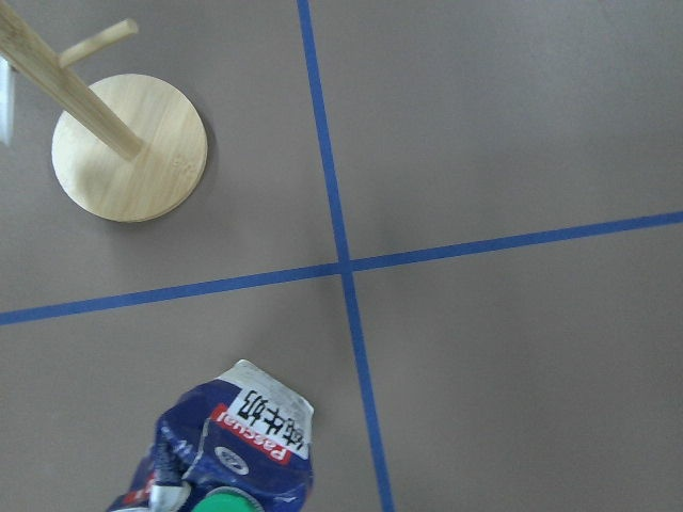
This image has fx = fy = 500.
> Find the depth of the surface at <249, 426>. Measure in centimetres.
Its depth is about 26.8 cm.
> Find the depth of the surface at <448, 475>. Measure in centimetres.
Its depth is about 40.0 cm.
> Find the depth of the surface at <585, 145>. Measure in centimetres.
Its depth is about 43.9 cm.
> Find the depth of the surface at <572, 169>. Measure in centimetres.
Its depth is about 43.6 cm.
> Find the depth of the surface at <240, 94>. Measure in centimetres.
Its depth is about 43.5 cm.
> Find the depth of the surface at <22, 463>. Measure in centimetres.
Its depth is about 39.0 cm.
